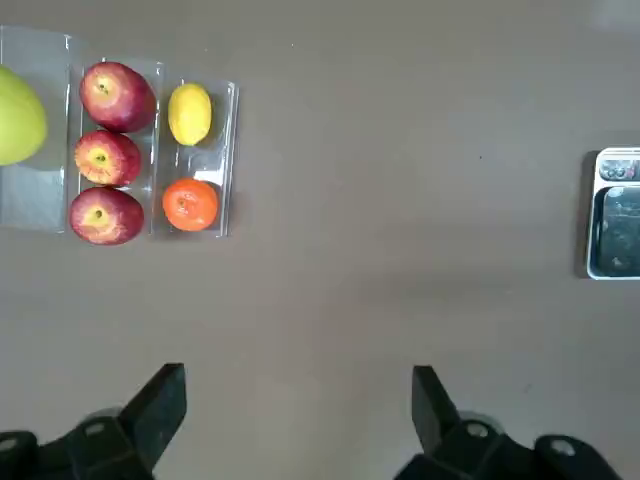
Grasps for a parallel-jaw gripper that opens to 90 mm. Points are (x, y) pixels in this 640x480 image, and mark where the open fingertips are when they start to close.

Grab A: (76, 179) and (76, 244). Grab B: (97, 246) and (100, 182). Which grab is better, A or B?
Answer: B

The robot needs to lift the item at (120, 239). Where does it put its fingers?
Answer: [[101, 181], [113, 250]]

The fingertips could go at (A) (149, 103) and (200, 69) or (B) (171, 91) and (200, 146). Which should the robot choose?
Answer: B

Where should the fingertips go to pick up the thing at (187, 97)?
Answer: [[165, 113], [217, 117]]

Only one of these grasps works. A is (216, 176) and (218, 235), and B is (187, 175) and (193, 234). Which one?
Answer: B

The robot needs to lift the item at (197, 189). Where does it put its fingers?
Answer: [[188, 173], [196, 235]]

